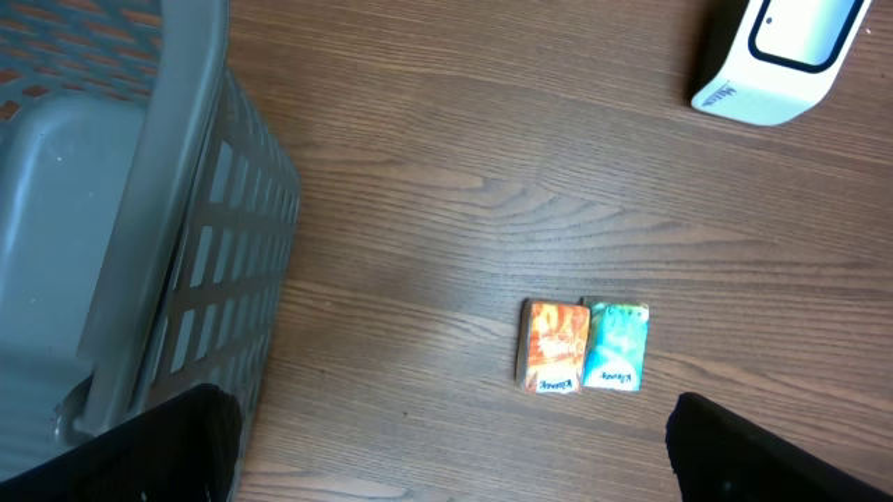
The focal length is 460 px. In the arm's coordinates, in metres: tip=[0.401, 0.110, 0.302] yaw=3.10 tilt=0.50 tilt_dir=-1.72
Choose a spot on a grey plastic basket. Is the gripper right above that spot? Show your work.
Grey plastic basket: at (149, 183)
Where the gripper would land: (426, 305)
Offset right in the picture ≈ -0.075 m
Offset up in the picture ≈ 0.051 m
Picture right, in the arm's axes = (cos(yaw), sin(yaw)) = (cos(3.10), sin(3.10)) = (-0.999, 0.042)
Picture up, in the arm's axes = (-sin(yaw), cos(yaw)) = (-0.042, -0.999)
Move = offset right × picture right + offset up × picture up = -0.075 × (-0.999, 0.042) + 0.051 × (-0.042, -0.999) = (0.073, -0.054) m
New position = tip + move = (0.401, 0.110) + (0.073, -0.054) = (0.474, 0.056) m
Distance to move = √(0.073² + (-0.054)²) = 0.091 m
Lined up (within 0.02 m)? 0.091 ≥ 0.02, so no
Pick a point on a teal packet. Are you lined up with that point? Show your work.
Teal packet: at (618, 328)
Where the gripper would land: (426, 305)
Offset right in the picture ≈ 0.160 m
Offset up in the picture ≈ -0.015 m
Picture right, in the arm's axes = (cos(yaw), sin(yaw)) = (cos(3.10), sin(3.10)) = (-0.999, 0.042)
Picture up, in the arm's axes = (-sin(yaw), cos(yaw)) = (-0.042, -0.999)
Move = offset right × picture right + offset up × picture up = 0.160 × (-0.999, 0.042) + (-0.015) × (-0.042, -0.999) = (-0.159, 0.022) m
New position = tip + move = (0.401, 0.110) + (-0.159, 0.022) = (0.242, 0.132) m
Distance to move = √((-0.159)² + 0.022²) = 0.161 m
Lined up (within 0.02 m)? 0.161 ≥ 0.02, so no
